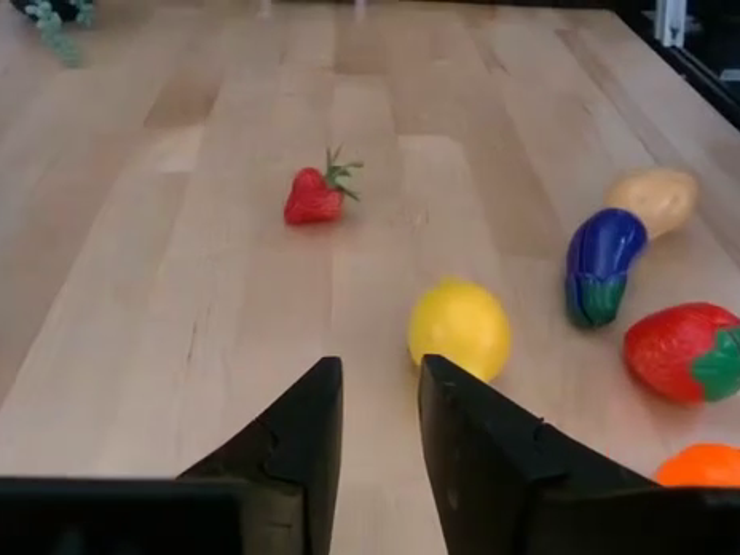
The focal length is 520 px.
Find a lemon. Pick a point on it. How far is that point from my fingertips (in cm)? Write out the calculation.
Where the fingertips would meet: pixel (374, 382), depth ≈ 11.0 cm
Lemon: pixel (458, 329), depth ≈ 20.8 cm
Forward = object depth - fingertip depth = 20.8 - 11.0 = 9.8 cm
Right of the fingertips ≈ 4.3 cm
Down from the fingertips ≈ -0.4 cm
Total distance = √(forward² + right² + down²) = √(9.8² + 4.3² + (-0.4)²) = 10.7 cm
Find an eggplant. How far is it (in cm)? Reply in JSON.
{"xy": [611, 236], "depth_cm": 26.4}
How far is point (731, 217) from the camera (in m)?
0.329
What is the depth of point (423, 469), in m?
0.202
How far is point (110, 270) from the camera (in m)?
0.273
